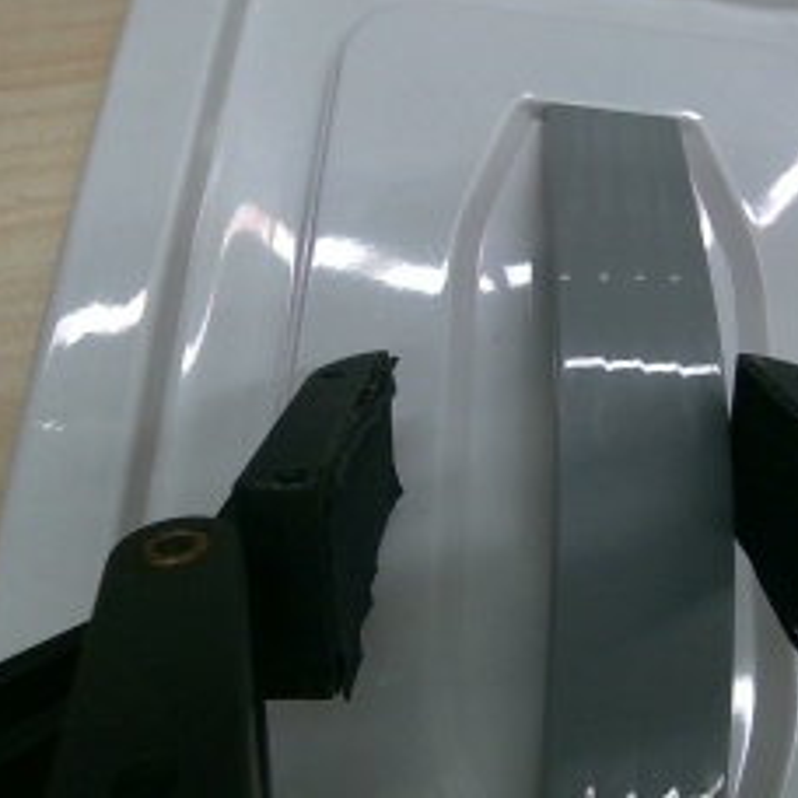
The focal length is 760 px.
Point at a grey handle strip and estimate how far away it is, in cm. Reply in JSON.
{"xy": [638, 736], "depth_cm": 8.8}
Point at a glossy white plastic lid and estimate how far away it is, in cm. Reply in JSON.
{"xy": [306, 215], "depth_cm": 13.6}
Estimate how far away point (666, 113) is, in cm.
15.3
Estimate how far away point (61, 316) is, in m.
0.12
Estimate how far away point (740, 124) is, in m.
0.15
